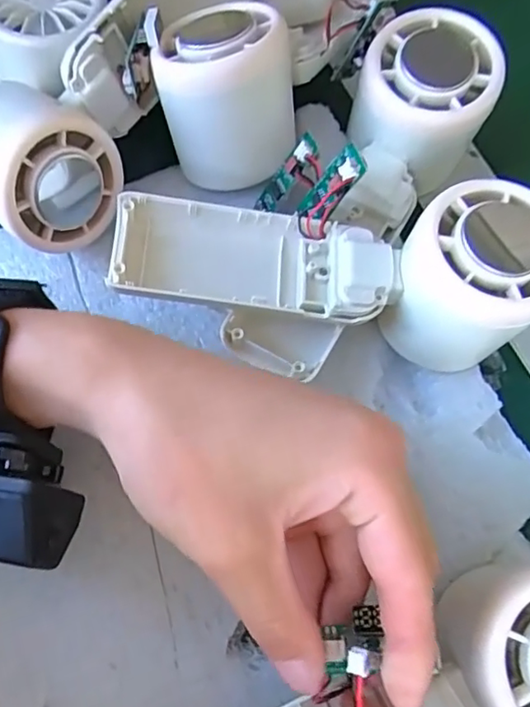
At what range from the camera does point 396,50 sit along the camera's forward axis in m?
0.259

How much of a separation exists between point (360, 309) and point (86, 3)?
0.571 ft

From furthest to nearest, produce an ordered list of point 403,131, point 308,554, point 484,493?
point 403,131 > point 484,493 > point 308,554

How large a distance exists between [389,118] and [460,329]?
10.0 cm

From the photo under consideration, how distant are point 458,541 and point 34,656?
17.1 centimetres

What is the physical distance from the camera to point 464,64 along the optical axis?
0.255 meters

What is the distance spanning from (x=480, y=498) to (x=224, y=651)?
4.65 inches

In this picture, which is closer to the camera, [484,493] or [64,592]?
[64,592]

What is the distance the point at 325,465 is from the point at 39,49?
0.688 ft

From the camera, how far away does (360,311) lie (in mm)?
226

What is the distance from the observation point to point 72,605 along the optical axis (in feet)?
0.673

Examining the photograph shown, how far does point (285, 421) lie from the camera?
154 mm

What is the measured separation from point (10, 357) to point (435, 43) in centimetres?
21.4

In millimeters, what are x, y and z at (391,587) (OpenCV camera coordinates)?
(34, 64, 153)

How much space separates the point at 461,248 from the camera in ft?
0.701

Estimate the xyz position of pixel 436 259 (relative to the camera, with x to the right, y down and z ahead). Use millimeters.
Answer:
(60, -32, 216)

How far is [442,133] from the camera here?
10.04 inches

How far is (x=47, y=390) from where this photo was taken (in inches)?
6.49

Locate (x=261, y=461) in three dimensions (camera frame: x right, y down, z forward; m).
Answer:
(-0.001, 0.029, 0.150)

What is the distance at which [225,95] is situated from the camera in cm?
23.0

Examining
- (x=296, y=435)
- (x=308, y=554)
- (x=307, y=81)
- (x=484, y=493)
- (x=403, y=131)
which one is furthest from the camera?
(x=307, y=81)

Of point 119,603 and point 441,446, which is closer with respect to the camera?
point 119,603

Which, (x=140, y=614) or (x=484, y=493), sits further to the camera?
(x=484, y=493)
